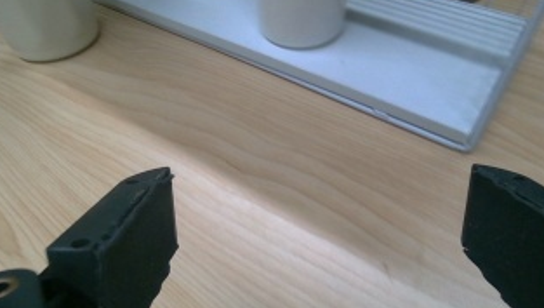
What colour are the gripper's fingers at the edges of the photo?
Black

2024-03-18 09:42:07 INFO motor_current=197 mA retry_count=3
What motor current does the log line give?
The log line gives a motor current of 197 mA.

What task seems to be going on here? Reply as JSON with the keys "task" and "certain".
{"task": "unclear; an open gripper is over a table, holding nothing in view", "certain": false}

What's the depth of the spot at (19, 2) in this frame? [cm]
27.1

Of the two, the spot at (172, 160) and the spot at (457, 16), which is closest to the camera?
spot at (172, 160)

Quick one: the spot at (68, 39) or the spot at (311, 171), which is farther out from the camera?
spot at (68, 39)

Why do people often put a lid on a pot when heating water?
A lid keeps heat and steam in, so the water boils sooner and uses less energy.

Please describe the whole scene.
A gripper with two dark fingers is held open over a wooden-looking surface. Towards the top there is a pale grey tray or panel with a ridged section, and the lower part of a pale, rounded object is visible on it. Another pale, rounded object is partly in view at the top left.

